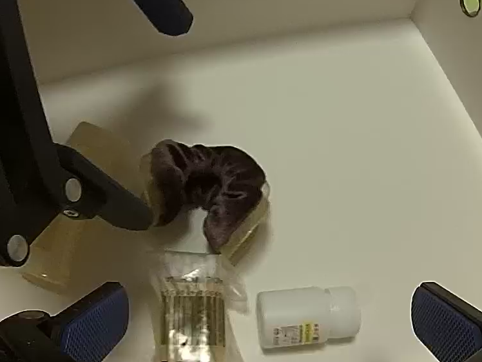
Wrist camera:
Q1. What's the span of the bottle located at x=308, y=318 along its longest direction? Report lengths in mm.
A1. 49 mm.

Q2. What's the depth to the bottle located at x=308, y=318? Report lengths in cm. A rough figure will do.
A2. 21 cm.

